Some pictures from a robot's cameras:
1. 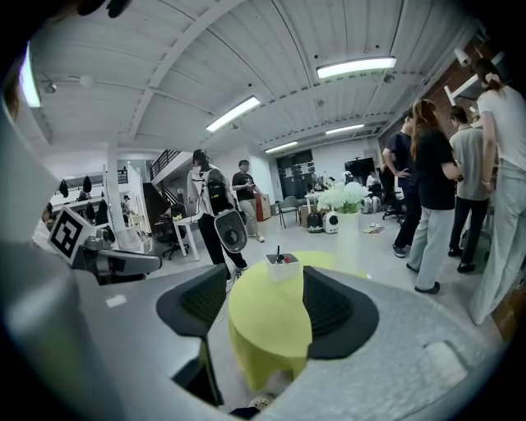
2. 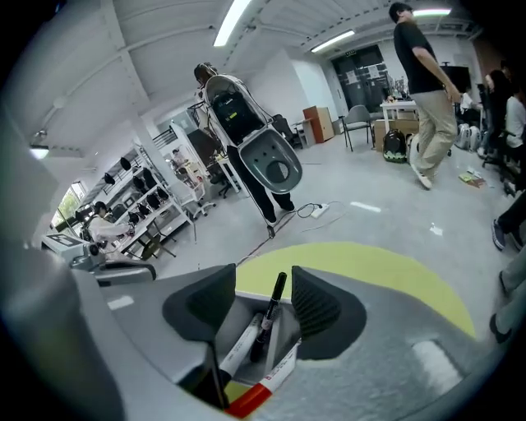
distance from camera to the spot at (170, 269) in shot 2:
1.39m
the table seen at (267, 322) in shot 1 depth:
0.26m
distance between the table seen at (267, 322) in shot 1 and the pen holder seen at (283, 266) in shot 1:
0.19m
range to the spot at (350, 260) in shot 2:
0.17m
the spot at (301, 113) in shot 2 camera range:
2.73m
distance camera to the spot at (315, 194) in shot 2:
1.38m
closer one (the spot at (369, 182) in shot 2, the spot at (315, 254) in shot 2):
The spot at (315, 254) in shot 2
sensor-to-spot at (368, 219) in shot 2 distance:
0.83m
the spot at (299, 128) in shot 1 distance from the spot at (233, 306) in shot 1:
4.44m
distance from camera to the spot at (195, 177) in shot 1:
1.16m
